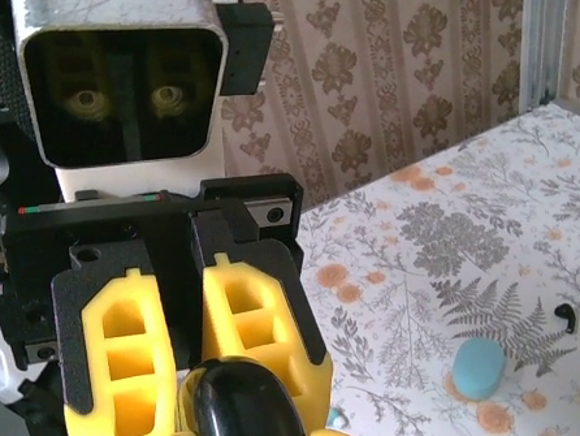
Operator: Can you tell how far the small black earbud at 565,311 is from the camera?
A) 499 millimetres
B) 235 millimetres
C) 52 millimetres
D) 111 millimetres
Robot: A)
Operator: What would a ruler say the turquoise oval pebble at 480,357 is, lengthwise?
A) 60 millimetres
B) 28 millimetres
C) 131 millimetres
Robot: A)
